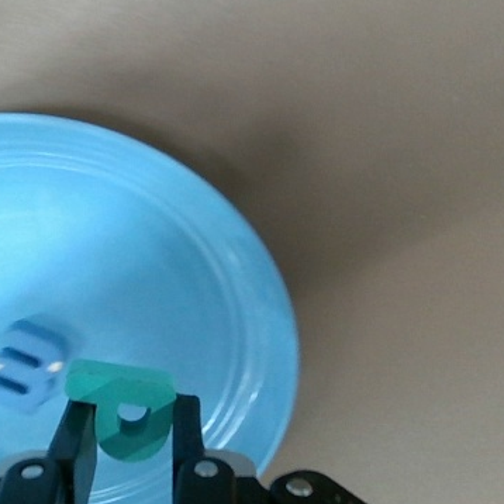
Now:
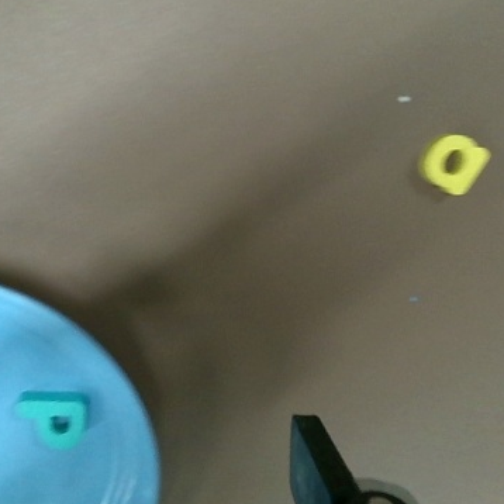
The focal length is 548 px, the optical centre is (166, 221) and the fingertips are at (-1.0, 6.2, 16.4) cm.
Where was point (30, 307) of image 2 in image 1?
[166, 174]
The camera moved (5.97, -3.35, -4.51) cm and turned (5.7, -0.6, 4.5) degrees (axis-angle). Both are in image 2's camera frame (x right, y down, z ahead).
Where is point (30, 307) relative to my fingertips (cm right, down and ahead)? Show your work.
Match in image 1: (166, 174)
Lens distortion: small
Corrected for the turn = (166, 174) rotated by (-5.7, 0.6, -4.5) degrees = (170, 228)
Disparity in x = 170 - 30 = 140 px
Pixels from centre = 170 - 166 = 4 px
Depth = (focal length * move right - pixels from centre * move ahead) / disparity = (548 * 5.97 - 4 * (-4.51)) / 140 = (3271.56 - (-18.04)) / 140 = 3289.6 / 140 = 23.5 cm
Right of the camera = (x - centre x) * depth / focal length = (30 - 166) * 23.5 / 548 = -5.8 cm
Down from the camera = (y - centre y) * depth / focal length = (307 - 221) * 23.5 / 548 = 3.7 cm
From the fingertips = (right, down, depth) - fingertips = (-5.8, 3.7, 23.5) - (-1.0, 6.2, 16.4) = (-4.8, -2.5, 7.1) cm
Between the fingers? no
